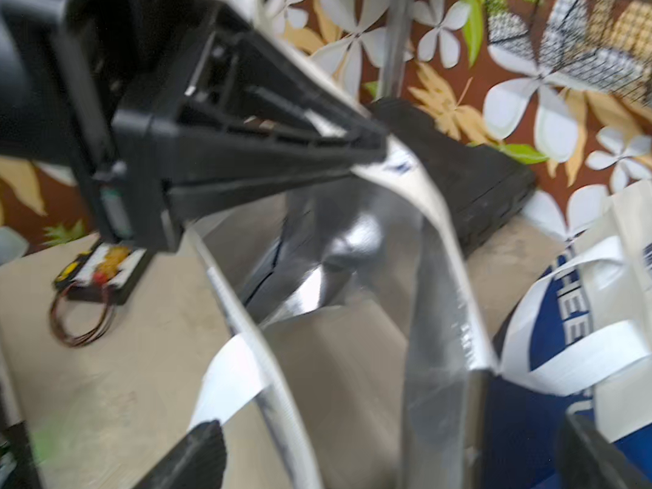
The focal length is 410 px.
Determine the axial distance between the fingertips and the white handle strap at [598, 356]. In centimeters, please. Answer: Approximately 13.7 cm.
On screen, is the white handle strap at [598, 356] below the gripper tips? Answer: No.
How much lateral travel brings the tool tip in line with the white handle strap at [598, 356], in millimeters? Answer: Right 136 mm.
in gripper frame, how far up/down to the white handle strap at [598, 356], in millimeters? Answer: Down 110 mm.
